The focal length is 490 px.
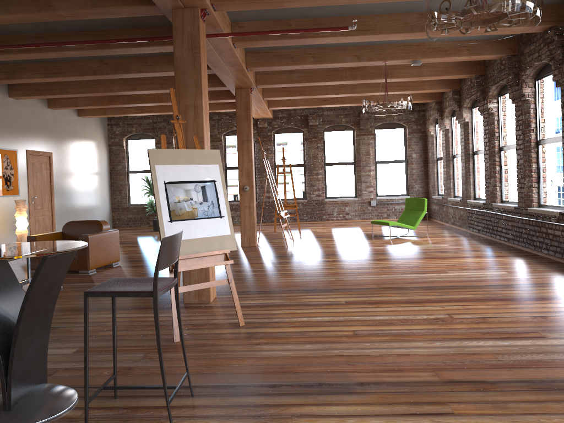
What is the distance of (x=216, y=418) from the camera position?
2585 mm

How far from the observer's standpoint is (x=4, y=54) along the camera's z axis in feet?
21.9

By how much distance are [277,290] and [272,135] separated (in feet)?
30.4

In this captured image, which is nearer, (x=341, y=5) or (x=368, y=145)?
(x=341, y=5)

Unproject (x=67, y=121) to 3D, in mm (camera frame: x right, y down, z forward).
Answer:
(-5313, -1672, 12083)

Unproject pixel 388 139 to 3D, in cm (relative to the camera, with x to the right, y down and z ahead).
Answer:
(312, -146, 1429)

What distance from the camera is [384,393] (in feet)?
9.23

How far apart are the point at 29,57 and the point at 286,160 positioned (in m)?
8.52

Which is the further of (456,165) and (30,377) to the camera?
(456,165)

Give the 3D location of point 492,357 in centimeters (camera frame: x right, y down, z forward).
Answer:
(143, 114, 331)

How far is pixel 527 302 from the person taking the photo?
466cm

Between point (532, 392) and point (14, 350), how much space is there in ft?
9.41

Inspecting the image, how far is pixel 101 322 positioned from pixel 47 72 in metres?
5.32

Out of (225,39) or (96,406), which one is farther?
(225,39)

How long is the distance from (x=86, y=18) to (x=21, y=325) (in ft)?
12.7

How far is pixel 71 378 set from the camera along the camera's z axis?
3210 mm

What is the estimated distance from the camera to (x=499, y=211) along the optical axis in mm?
8835

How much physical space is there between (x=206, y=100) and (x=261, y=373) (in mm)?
3071

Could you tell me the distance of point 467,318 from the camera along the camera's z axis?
13.8ft

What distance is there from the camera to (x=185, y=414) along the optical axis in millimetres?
2647

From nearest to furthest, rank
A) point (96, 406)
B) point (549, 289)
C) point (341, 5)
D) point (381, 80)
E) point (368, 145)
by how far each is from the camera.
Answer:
point (96, 406), point (549, 289), point (341, 5), point (381, 80), point (368, 145)

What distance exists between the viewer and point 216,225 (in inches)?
171

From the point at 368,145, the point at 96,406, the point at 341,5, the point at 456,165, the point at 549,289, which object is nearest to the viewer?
the point at 96,406
